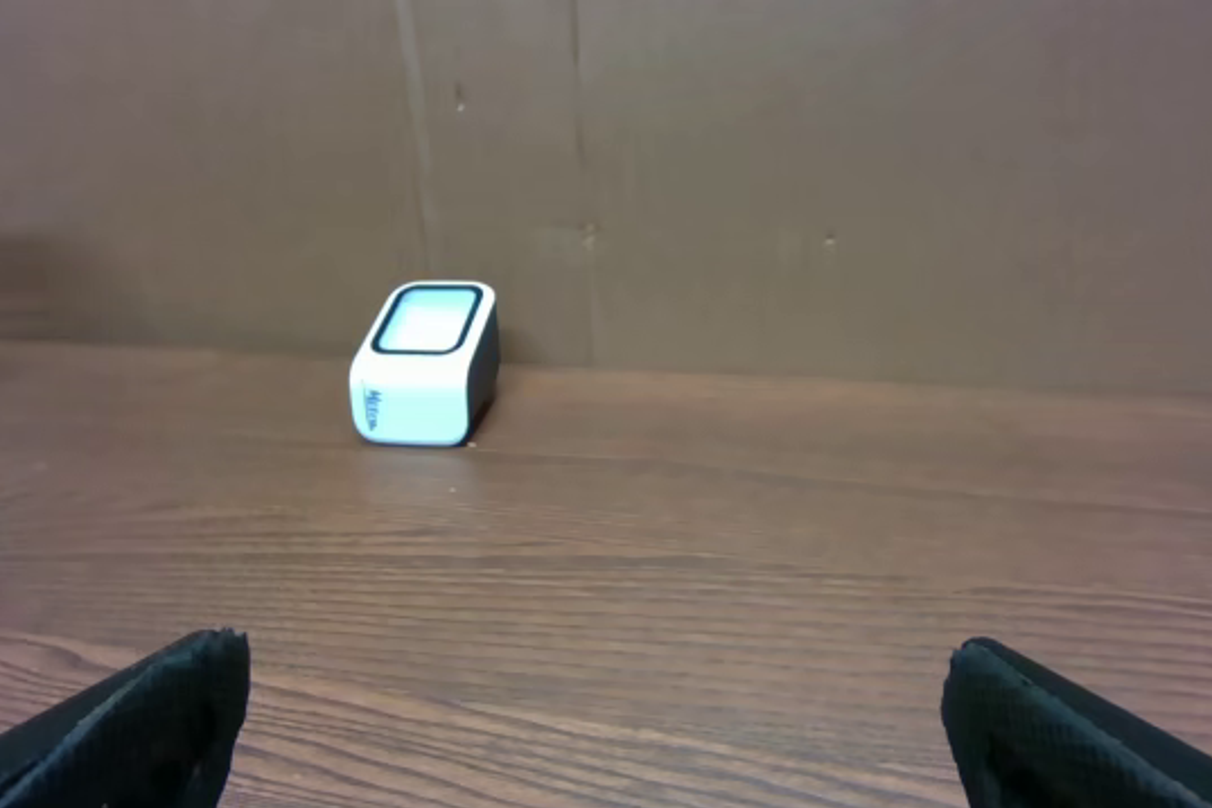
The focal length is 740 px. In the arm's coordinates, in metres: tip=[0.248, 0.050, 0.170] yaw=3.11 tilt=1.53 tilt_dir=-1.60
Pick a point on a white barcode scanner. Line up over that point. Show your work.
White barcode scanner: at (425, 369)
Spot straight below the gripper: below the image
Error right in the image ≈ -0.131 m
Error up in the image ≈ 0.397 m
Image right, in the arm's axes = (cos(yaw), sin(yaw)) = (cos(3.11), sin(3.11)) = (-1.000, 0.032)
Image up, in the arm's axes = (-sin(yaw), cos(yaw)) = (-0.032, -1.000)
Move = error right × image right + error up × image up = -0.131 × (-1.000, 0.032) + 0.397 × (-0.032, -1.000) = (0.118, -0.401) m
Goal = tip + move = (0.248, 0.050) + (0.118, -0.401) = (0.366, -0.351) m
Length of the move = √(0.118² + (-0.401)²) = 0.418 m
Already lined up (within 0.02 m)? 0.418 ≥ 0.02, so no
